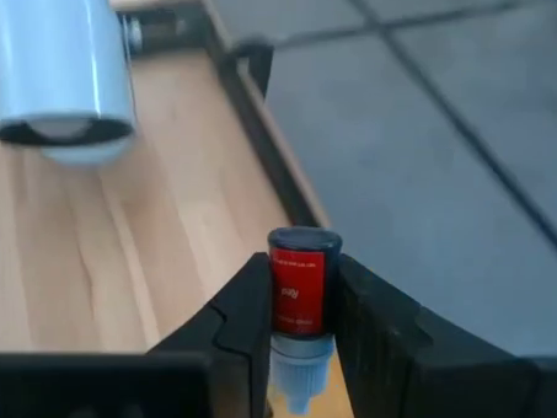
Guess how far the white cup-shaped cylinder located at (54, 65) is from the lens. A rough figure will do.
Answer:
11 in.
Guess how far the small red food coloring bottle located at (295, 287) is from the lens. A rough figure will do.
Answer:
4 in.
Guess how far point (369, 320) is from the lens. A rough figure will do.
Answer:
3 in.
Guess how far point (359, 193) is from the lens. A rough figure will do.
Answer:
60 in.
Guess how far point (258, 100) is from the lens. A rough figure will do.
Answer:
18 in.
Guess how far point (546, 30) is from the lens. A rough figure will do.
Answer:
93 in.
